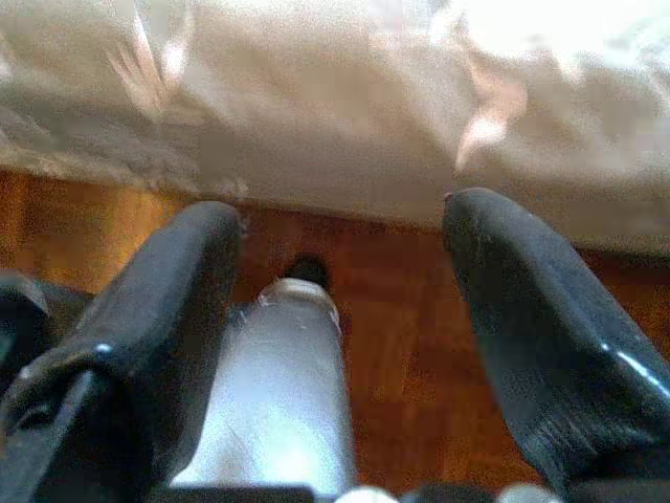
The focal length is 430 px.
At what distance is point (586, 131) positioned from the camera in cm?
22.5

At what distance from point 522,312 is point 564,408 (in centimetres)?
1.5

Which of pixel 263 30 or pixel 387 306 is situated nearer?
pixel 263 30

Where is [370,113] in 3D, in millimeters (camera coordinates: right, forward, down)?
(22, 237, -77)

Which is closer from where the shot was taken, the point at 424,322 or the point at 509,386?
the point at 509,386

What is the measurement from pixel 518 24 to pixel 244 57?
0.142 metres

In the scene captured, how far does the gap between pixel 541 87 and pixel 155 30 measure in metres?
0.208

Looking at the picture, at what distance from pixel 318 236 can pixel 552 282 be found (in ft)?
2.129

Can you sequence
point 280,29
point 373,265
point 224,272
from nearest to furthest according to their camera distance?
point 224,272, point 280,29, point 373,265

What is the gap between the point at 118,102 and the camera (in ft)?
0.829

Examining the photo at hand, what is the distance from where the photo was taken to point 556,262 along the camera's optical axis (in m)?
0.065

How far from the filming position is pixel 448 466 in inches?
28.93

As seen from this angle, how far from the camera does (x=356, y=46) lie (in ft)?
0.713

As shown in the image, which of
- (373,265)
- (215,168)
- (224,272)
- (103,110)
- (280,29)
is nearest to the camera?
(224,272)

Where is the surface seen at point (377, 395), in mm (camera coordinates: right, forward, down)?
(80, 730, 260)

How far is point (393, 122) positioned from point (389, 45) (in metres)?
0.041

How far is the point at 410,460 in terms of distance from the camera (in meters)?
0.734

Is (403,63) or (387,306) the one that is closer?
(403,63)

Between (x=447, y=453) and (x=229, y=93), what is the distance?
721mm

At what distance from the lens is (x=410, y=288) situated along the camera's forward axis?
0.721 m

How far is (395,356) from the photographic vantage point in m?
0.728

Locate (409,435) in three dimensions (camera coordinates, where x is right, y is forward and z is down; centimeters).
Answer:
(13.8, 73.3, 33.2)

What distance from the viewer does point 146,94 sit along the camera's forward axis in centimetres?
24.6
